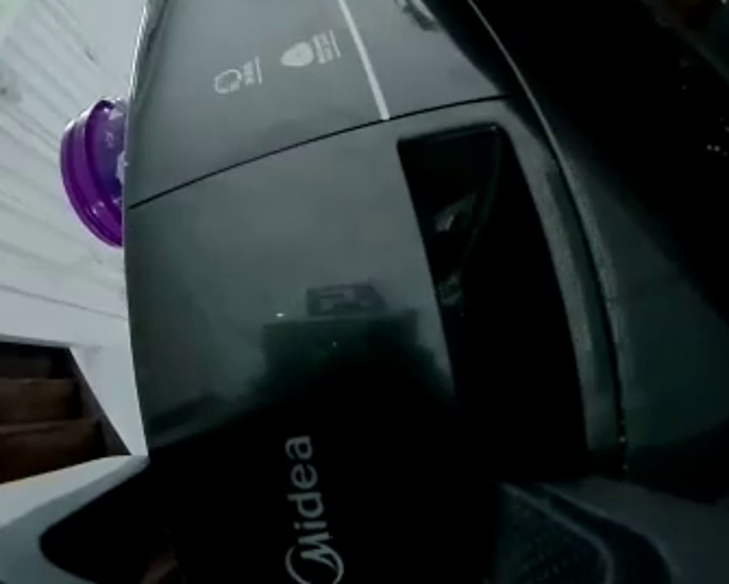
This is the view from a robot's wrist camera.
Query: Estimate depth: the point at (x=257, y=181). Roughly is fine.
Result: 4 inches
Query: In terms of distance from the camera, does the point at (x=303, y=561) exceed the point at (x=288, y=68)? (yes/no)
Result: No
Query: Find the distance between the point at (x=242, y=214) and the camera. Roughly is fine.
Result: 4 inches
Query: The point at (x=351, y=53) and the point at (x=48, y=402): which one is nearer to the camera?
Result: The point at (x=351, y=53)
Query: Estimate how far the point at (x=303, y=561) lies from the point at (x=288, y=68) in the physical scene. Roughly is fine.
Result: 6 inches
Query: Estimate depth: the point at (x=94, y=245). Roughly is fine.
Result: 77 inches
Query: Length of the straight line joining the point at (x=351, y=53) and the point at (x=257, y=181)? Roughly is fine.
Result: 2 inches
